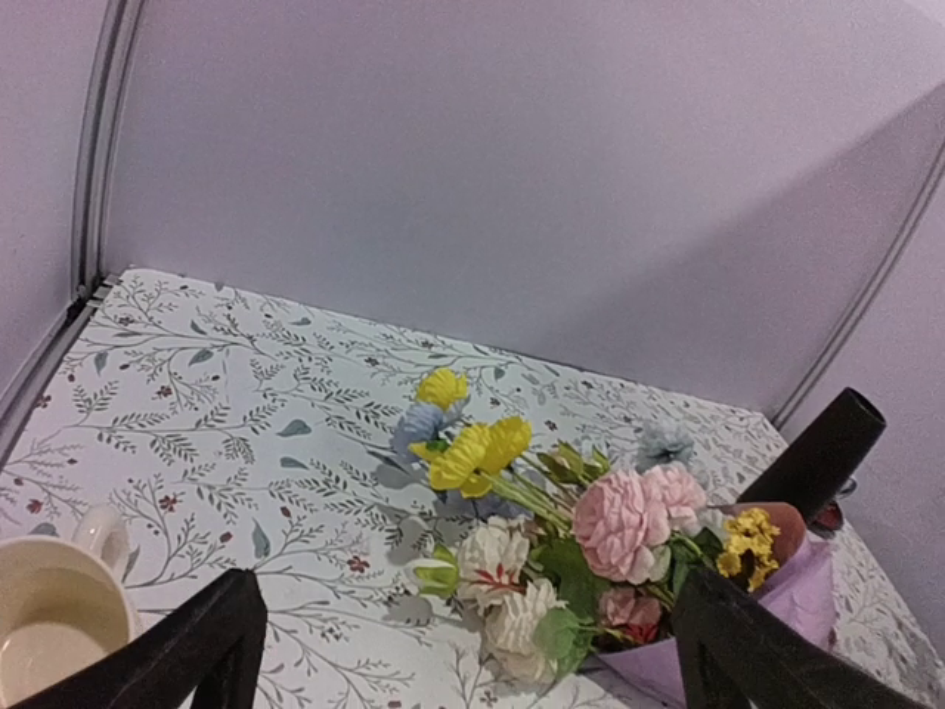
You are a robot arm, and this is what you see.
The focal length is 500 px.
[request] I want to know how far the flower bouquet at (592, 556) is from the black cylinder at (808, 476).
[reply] 0.353 m.
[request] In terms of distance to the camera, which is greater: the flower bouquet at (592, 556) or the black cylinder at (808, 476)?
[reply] The black cylinder.
